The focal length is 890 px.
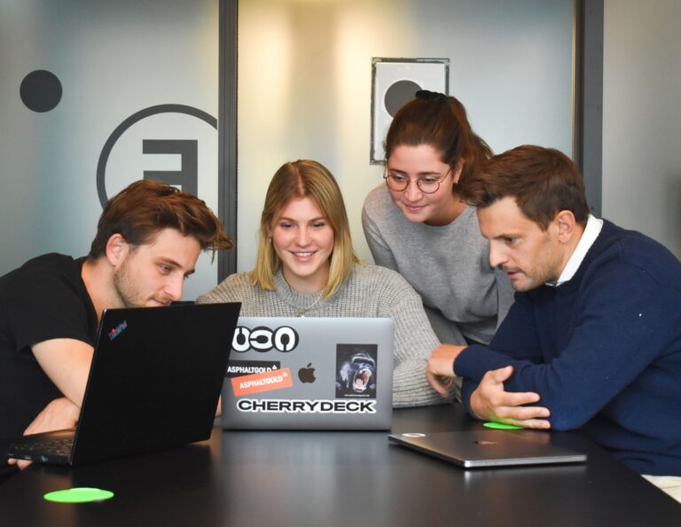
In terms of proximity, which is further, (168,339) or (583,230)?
(583,230)

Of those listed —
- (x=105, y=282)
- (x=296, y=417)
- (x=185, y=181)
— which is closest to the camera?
(x=296, y=417)

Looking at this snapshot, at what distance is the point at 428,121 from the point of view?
238cm

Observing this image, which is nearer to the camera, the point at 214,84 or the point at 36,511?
the point at 36,511

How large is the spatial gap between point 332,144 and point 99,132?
910 millimetres

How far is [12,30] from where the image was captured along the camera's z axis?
3.47 meters

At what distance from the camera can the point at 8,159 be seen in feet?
11.3

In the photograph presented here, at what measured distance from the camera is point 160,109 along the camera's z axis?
3.48 m

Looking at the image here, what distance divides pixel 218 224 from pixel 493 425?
795 mm

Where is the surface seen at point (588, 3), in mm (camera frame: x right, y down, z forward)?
(972, -1021, 3488)

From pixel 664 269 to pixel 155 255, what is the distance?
3.45 ft

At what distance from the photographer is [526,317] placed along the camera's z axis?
1.97m

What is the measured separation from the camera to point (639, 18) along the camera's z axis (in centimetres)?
363

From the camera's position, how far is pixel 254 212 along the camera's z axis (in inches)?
138

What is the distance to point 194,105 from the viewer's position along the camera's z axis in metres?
3.48

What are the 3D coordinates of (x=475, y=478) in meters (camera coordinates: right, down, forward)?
(0.18, 0.29, 1.21)

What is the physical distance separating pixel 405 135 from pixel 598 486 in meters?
1.37

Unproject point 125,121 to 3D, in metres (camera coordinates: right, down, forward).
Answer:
(-0.84, -0.55, 3.48)

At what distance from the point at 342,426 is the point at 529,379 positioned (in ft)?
1.15

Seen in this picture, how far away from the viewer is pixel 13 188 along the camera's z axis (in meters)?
3.45

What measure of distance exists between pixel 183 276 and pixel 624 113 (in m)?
2.28

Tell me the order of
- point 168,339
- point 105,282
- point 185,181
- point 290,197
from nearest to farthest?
point 168,339 < point 105,282 < point 290,197 < point 185,181
